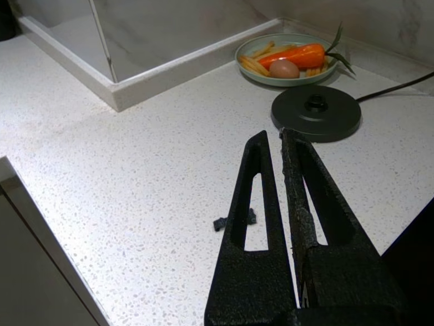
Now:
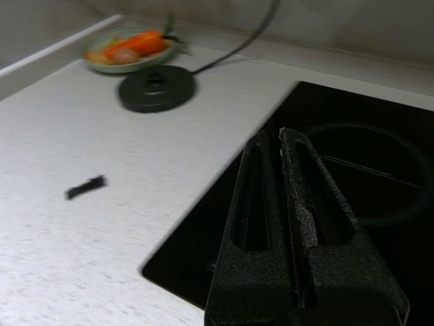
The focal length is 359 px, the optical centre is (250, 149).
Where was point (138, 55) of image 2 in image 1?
[297, 70]
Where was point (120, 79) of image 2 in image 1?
[273, 93]
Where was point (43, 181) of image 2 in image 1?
[190, 200]
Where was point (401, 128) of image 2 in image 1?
out of view
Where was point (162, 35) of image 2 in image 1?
[326, 51]
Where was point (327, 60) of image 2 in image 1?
out of view
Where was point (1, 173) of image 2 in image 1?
[151, 179]
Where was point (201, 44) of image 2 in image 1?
[365, 66]
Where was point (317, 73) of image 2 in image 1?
out of view
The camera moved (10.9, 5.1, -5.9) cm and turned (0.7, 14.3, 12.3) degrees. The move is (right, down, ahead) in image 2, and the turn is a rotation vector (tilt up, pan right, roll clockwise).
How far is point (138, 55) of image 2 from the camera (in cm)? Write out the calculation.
Match in image 1: (297, 70)
Lens distortion: small
Corrected for the turn = (297, 70) rotated by (-0.7, -14.3, -12.3) degrees = (190, 76)
Disparity in x = 190 − 138 = 52 px
Pixels from centre = 190 − 250 = -60 px
Depth = (focal length × move right − pixels from centre × move ahead) ÷ disparity = (359 × 10.9 − (-60) × (-5.9)) ÷ 52 = (3913.1 − 354) ÷ 52 = 3559.1 ÷ 52 = 68.4 cm
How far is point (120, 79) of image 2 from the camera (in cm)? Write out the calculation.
Match in image 1: (273, 93)
Lens distortion: small
Corrected for the turn = (273, 93) rotated by (-0.7, -14.3, -12.3) degrees = (171, 102)
Disparity in x = 171 − 120 = 51 px
Pixels from centre = 171 − 250 = -79 px
Depth = (focal length × move right − pixels from centre × move ahead) ÷ disparity = (359 × 10.9 − (-79) × (-5.9)) ÷ 51 = (3913.1 − 466.1) ÷ 51 = 3447 ÷ 51 = 67.6 cm
